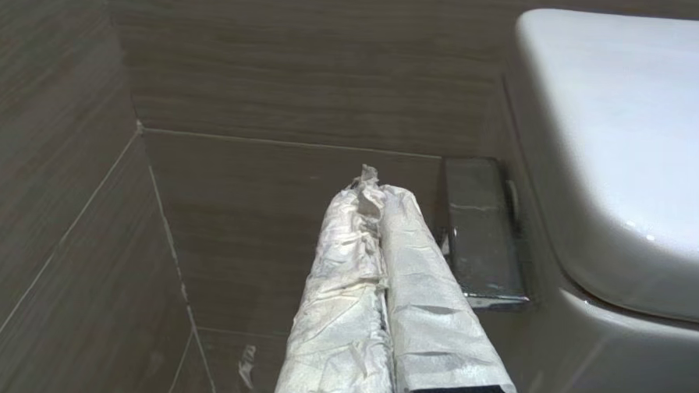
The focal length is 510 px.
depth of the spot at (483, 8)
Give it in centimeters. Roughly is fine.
38 cm
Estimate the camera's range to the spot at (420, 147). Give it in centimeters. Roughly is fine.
47 cm
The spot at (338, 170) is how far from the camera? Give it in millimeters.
488 mm
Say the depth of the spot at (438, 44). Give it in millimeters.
400 mm
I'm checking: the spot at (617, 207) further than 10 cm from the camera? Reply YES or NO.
YES
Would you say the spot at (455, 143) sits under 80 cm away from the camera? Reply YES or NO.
YES
